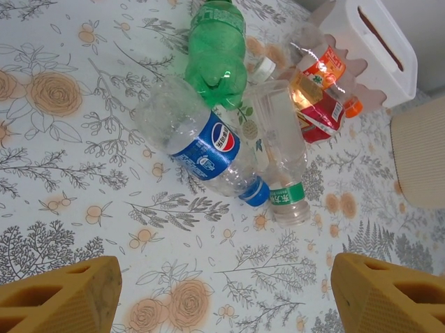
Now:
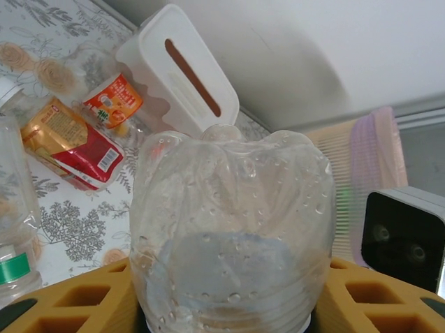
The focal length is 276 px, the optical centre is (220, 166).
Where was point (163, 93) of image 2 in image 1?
[363, 54]
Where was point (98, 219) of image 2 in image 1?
[317, 169]
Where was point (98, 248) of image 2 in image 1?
[321, 192]
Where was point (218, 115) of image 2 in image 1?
[402, 70]
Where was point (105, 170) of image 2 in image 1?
[336, 120]
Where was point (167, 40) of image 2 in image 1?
[358, 7]
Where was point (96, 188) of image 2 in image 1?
[329, 136]
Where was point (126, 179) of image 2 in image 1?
hidden
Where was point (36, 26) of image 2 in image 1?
[259, 21]
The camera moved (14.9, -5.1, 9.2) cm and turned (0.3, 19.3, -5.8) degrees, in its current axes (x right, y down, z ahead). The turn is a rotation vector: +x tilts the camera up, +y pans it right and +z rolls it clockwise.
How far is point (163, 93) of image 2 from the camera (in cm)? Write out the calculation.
Match in image 1: (363, 54)
Lens distortion: small
Corrected for the turn = (363, 54) rotated by (-0.3, -19.3, 5.8) degrees = (268, 77)
Disparity in x = 268 − 163 = 105 px
Pixels from centre = 268 − 220 = 48 px
Depth = (focal length × move right − pixels from centre × move ahead) ÷ disparity = (276 × 14.9 − 48 × 9.2) ÷ 105 = (4112.4 − 441.6) ÷ 105 = 3670.8 ÷ 105 = 35.0 cm
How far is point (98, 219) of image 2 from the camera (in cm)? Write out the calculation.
Match in image 1: (317, 169)
Lens distortion: small
Corrected for the turn = (317, 169) rotated by (-0.3, -19.3, 5.8) degrees = (220, 175)
Disparity in x = 220 − 98 = 122 px
Pixels from centre = 220 − 220 = 0 px
Depth = (focal length × move right − pixels from centre × move ahead) ÷ disparity = (276 × 14.9 − 0 × 9.2) ÷ 122 = (4112.4 − 0) ÷ 122 = 4112.4 ÷ 122 = 33.7 cm
